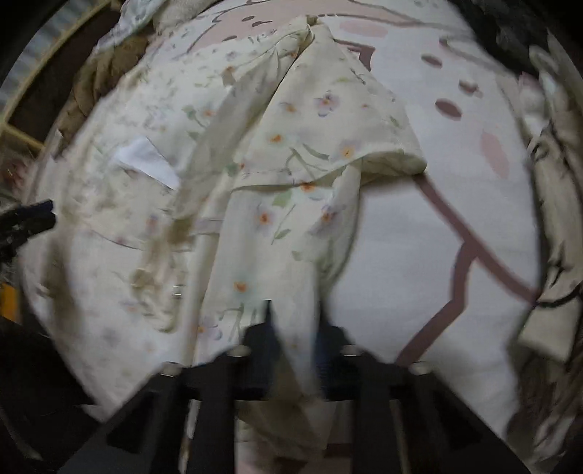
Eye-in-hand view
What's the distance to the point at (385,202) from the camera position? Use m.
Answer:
About 0.123 m
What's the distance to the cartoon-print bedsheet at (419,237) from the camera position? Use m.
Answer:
About 0.115 m
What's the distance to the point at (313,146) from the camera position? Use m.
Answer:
About 0.134 m
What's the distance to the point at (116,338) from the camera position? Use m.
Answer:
About 0.141 m
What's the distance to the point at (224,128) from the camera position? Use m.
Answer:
About 0.152 m
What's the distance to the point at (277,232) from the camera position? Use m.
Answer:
About 0.124 m
